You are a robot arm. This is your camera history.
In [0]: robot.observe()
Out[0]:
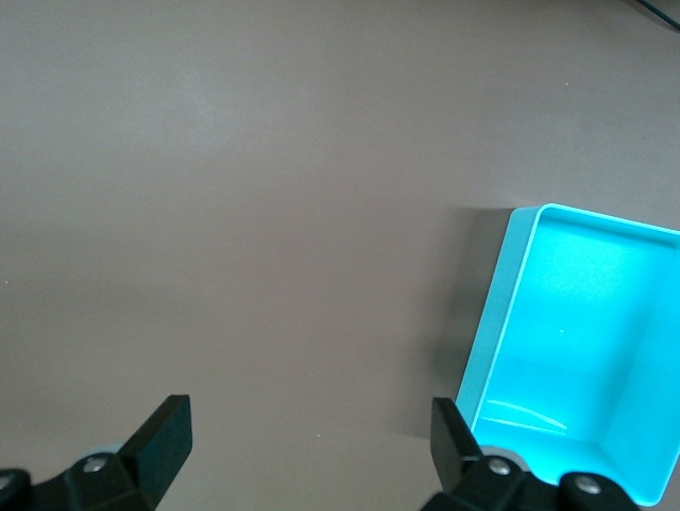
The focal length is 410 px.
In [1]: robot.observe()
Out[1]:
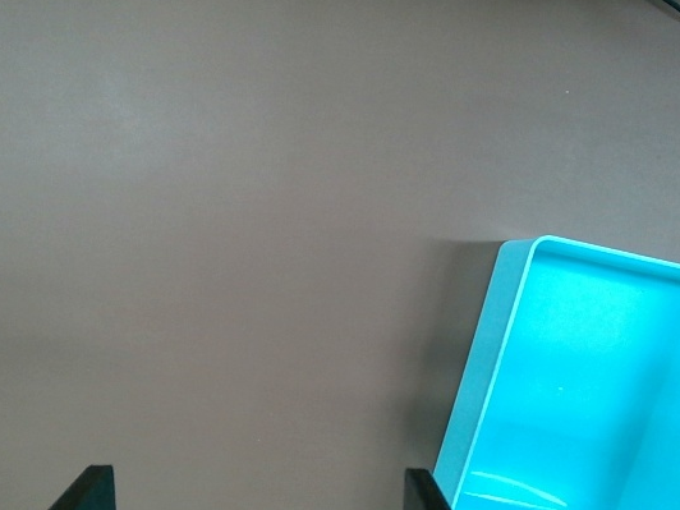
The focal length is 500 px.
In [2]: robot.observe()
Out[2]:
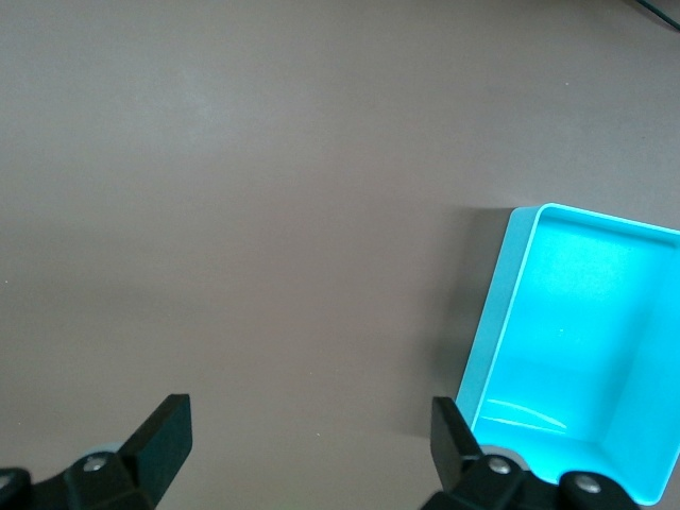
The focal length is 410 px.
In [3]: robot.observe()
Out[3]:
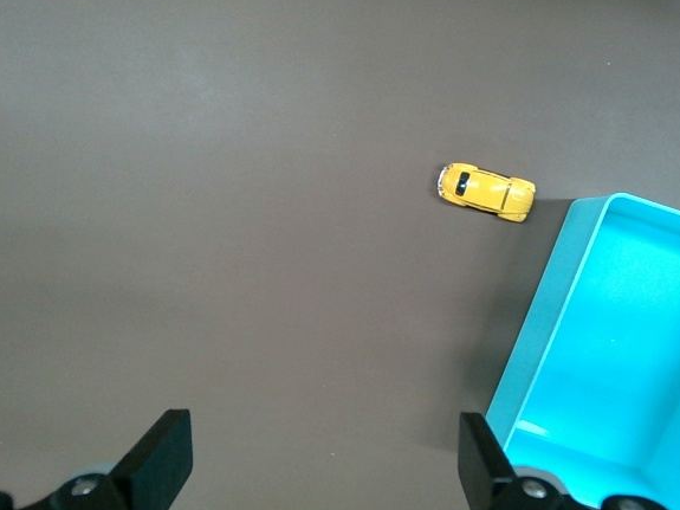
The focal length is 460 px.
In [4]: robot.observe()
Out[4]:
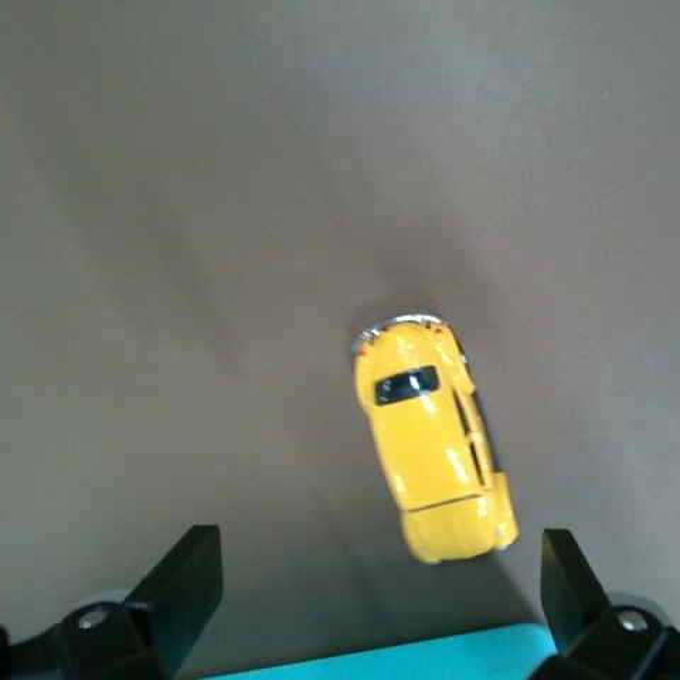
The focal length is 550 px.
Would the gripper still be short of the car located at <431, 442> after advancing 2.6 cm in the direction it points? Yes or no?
Yes
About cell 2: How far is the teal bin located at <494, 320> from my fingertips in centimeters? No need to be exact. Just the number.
37
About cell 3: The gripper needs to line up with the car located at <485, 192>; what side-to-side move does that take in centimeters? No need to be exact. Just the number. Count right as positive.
15
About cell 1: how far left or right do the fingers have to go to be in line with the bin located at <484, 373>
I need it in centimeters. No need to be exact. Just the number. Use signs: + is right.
19
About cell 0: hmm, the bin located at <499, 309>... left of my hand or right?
right
